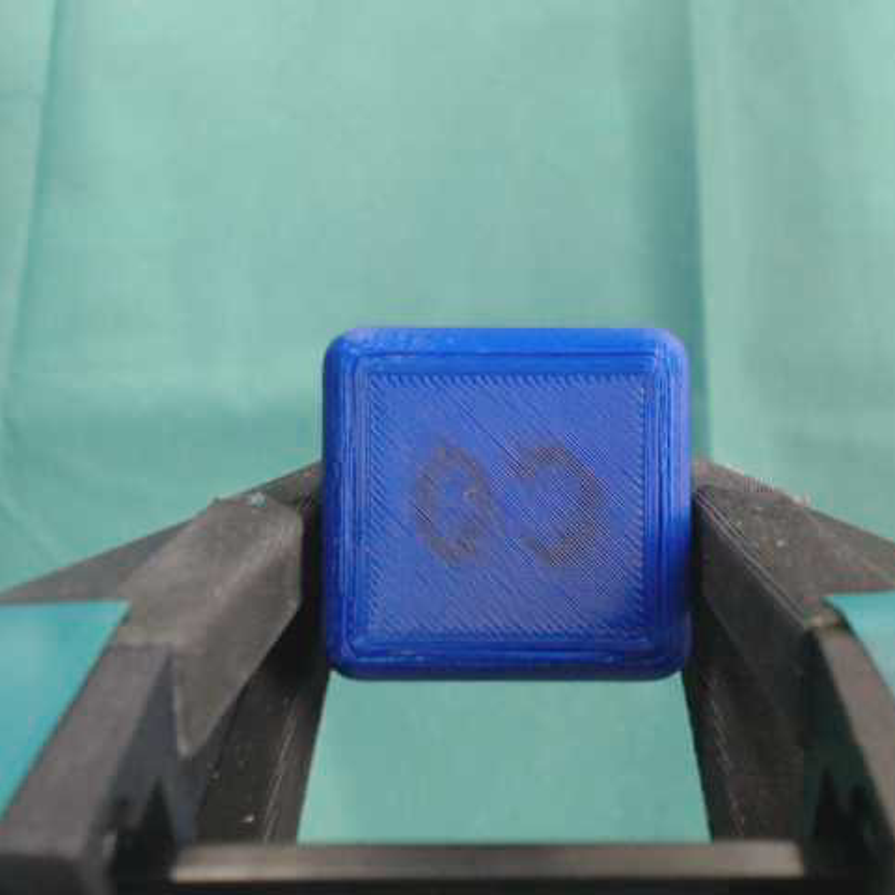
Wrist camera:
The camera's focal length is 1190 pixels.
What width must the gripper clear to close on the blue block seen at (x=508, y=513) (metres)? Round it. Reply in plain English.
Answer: My estimate is 0.04 meters.
